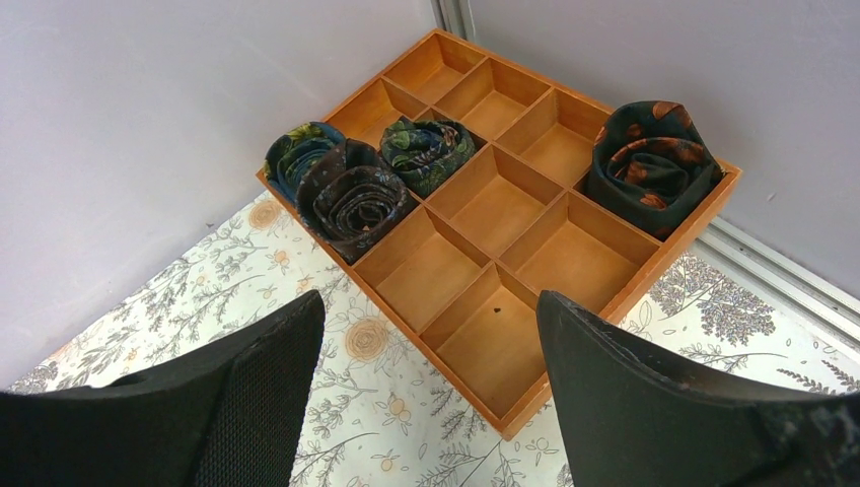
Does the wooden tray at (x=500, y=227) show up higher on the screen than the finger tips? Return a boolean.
True.
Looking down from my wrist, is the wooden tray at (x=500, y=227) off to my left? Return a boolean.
False
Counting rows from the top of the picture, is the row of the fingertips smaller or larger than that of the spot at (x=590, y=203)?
Larger.
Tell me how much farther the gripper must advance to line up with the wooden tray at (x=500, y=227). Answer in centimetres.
18.8 cm.
